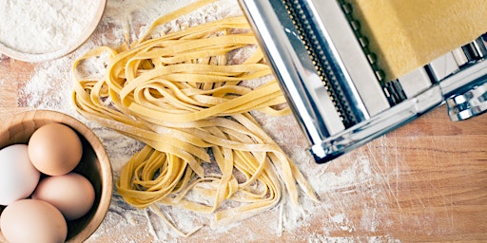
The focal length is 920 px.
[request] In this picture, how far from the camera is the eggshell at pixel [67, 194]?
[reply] 79.2 centimetres
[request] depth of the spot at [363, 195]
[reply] 89.4 centimetres
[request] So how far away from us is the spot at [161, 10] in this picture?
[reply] 88.6 centimetres
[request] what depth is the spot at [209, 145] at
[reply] 88.0 centimetres
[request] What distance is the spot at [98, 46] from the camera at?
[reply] 88.8 centimetres
